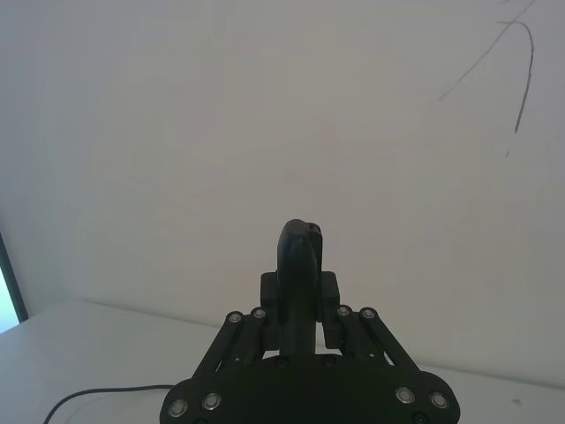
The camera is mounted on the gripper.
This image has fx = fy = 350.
Given the spot at pixel column 463, row 85 and the spot at pixel column 26, row 56, return the one farther from the camera.

the spot at pixel column 26, row 56

What depth does the camera see the spot at pixel column 283, row 140 at? Round it.

45 cm

Looking at this photo, what's the depth of the spot at pixel column 268, row 193? Round it.

49 cm

